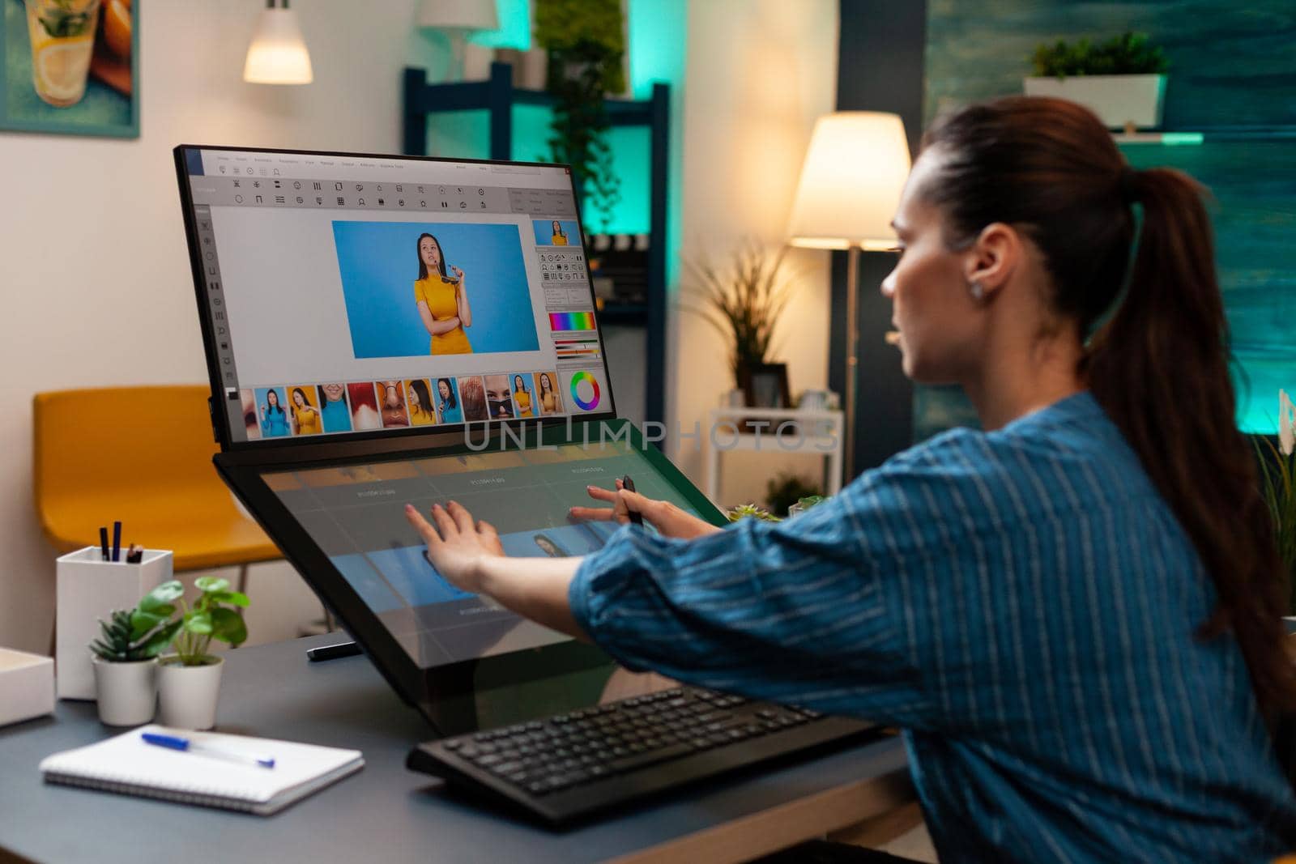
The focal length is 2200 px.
the black keyboard located at column 624, row 749 distance from viewpoint ... 1.87 meters
estimated depth of the computer monitor located at column 386, row 294 ... 2.18 meters
measured depth of the spiral notebook located at column 201, row 770 ... 1.82 meters
the spot at column 1083, row 610 depth from viewpoint ... 1.72 meters
